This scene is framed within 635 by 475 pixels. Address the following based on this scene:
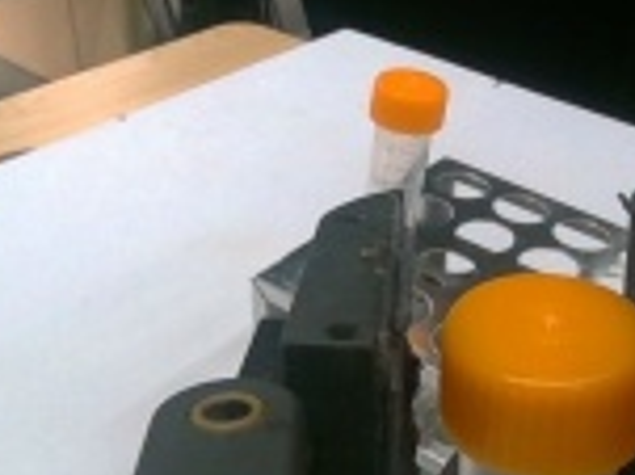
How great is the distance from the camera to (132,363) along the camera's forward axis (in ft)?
1.130

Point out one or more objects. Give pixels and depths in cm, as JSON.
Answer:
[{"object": "orange cap", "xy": [548, 372], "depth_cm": 9.6}]

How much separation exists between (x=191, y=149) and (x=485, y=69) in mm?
928

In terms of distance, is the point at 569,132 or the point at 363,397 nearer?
the point at 363,397

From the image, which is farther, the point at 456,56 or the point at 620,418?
the point at 456,56

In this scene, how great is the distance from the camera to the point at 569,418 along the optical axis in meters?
0.095

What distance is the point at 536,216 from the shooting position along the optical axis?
0.297m

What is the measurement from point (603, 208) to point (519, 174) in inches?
1.94

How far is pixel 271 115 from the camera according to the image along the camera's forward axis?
52.1 centimetres

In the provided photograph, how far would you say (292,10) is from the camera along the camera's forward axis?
5.472ft

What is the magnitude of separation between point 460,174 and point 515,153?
18.6 centimetres

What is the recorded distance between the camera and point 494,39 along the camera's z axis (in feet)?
4.263

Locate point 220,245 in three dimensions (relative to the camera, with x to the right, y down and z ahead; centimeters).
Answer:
(-4.1, 0.4, 41.1)

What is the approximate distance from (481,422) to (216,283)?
0.966 ft

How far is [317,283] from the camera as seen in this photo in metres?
0.088

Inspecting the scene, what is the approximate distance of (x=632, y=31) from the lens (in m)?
1.130

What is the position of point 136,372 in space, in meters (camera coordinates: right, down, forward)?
(-0.064, 0.049, 0.340)

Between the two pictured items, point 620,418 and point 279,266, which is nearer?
point 620,418
